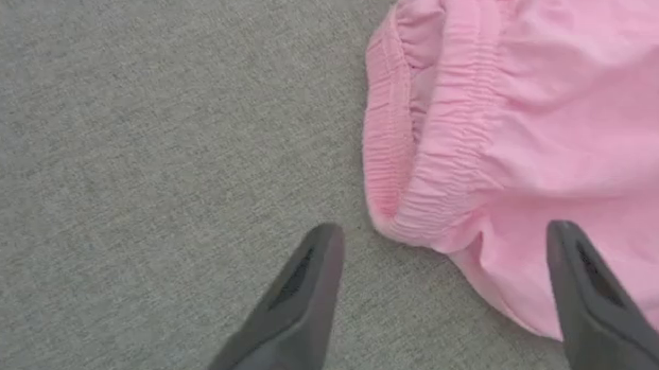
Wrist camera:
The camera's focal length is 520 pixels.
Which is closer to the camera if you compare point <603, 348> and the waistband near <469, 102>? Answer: Point <603, 348>
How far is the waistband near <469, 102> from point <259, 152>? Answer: 8.1 cm
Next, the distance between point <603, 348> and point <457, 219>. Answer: 8.5 cm
